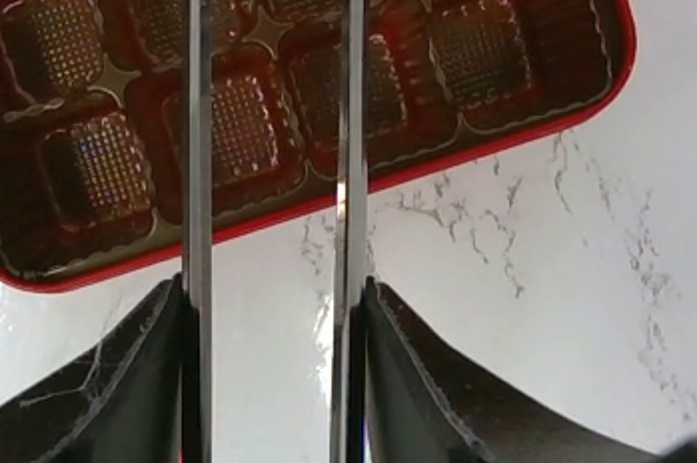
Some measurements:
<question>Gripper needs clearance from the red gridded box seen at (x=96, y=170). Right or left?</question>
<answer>Right</answer>
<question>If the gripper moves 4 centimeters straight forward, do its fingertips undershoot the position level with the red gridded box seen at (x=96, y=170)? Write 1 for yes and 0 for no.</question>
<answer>1</answer>
